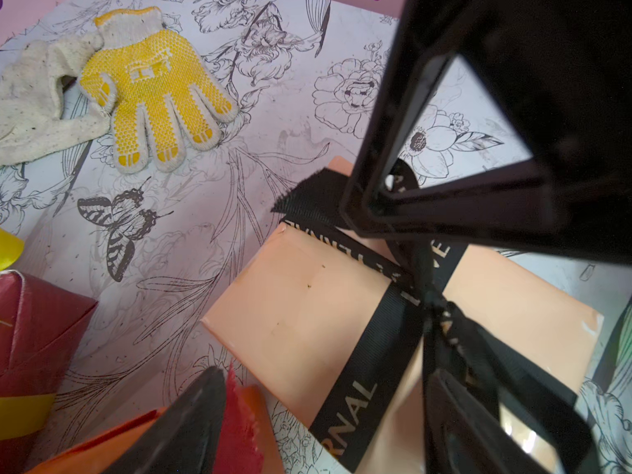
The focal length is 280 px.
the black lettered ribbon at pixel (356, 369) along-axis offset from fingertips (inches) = 1.2
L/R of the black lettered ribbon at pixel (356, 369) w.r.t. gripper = right
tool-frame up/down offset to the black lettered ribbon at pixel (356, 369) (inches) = 1.3 down
